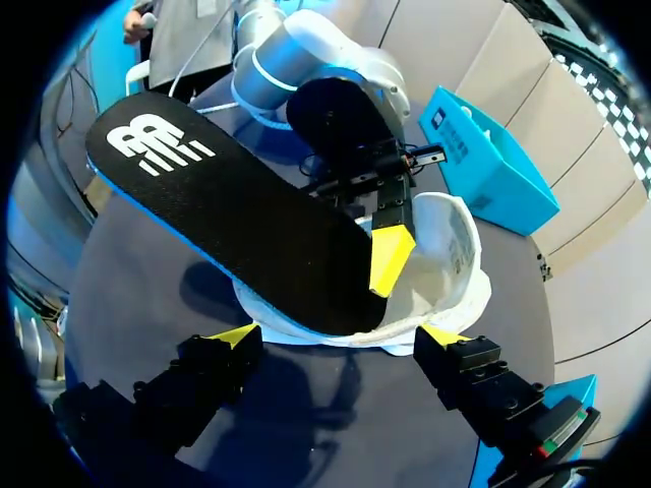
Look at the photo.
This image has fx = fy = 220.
How far from the camera would you say point (x=483, y=190) is?

12.3 inches

Need the camera-distance difference: point (x=484, y=179) minus point (x=390, y=208).

6.6 inches

is the camera less than 2.6 inches away from point (x=319, y=431)
Write 1 for yes and 0 for no.

0

